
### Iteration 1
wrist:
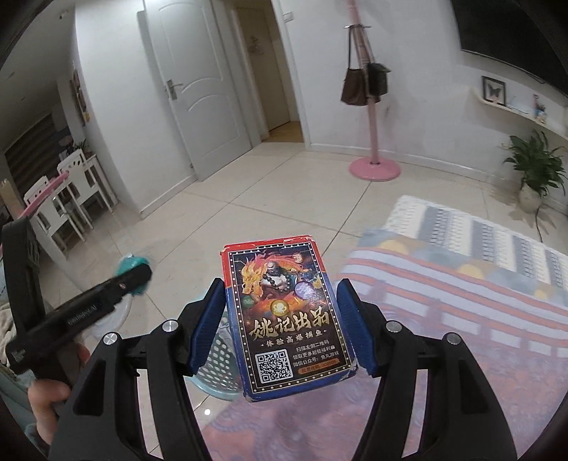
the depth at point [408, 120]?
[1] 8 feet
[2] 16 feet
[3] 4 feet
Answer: 3
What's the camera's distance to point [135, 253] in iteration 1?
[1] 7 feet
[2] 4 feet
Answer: 2
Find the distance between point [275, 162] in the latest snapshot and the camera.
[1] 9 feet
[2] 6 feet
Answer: 2

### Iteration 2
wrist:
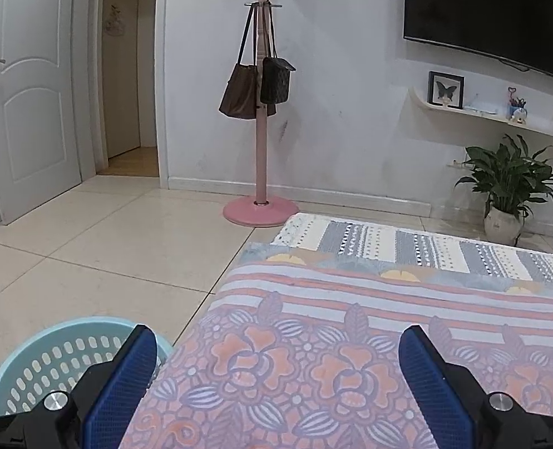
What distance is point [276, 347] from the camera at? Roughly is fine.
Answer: 1 foot
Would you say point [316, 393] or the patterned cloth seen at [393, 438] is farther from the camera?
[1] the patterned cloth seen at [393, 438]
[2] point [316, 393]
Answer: 2
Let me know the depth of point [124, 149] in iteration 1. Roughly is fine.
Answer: 4 feet
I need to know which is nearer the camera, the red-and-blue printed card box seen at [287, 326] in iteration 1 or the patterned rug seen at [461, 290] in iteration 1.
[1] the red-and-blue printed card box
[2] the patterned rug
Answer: 1
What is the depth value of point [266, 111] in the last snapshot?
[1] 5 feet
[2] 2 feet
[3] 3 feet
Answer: 1
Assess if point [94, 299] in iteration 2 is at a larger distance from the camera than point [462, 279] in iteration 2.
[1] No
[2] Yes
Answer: 2
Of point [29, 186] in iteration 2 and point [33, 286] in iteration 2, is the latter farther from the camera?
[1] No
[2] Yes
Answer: 1
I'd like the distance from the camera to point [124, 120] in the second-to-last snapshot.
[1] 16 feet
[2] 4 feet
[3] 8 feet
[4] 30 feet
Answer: 2
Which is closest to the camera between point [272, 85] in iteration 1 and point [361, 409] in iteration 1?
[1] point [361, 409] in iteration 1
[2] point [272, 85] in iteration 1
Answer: 1
